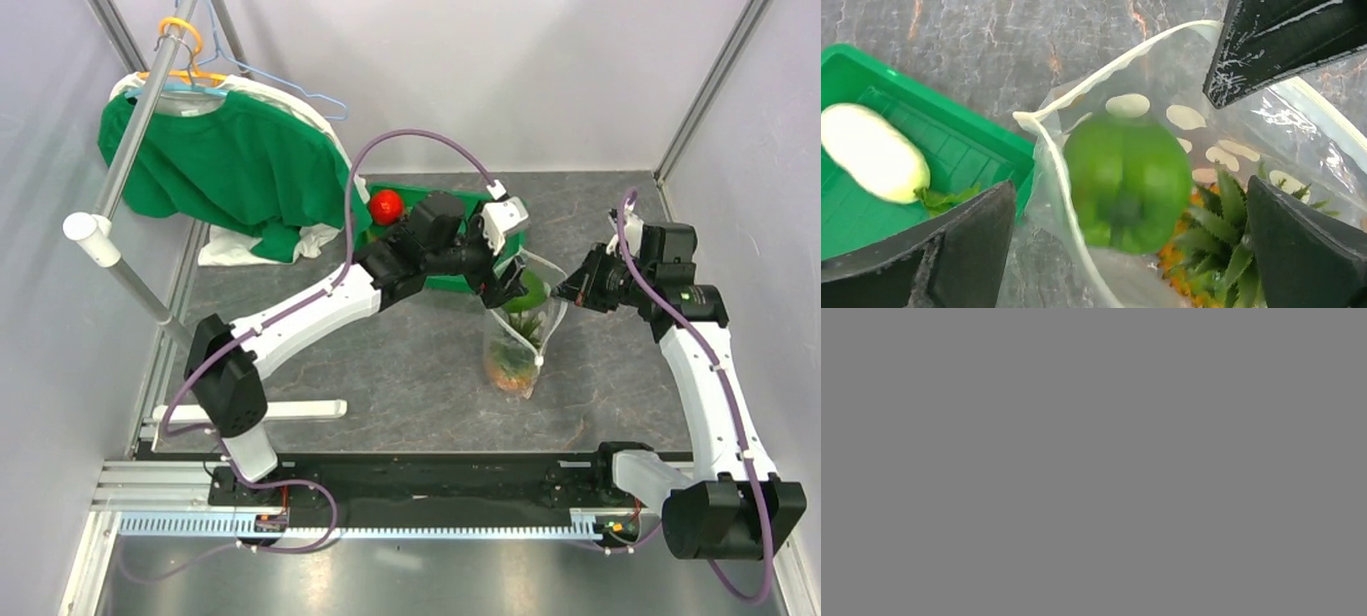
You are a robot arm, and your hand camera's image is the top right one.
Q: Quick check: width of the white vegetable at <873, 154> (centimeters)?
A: 6 cm
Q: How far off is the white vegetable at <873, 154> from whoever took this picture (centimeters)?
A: 36 cm
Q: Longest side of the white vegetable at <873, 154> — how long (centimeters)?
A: 12 cm
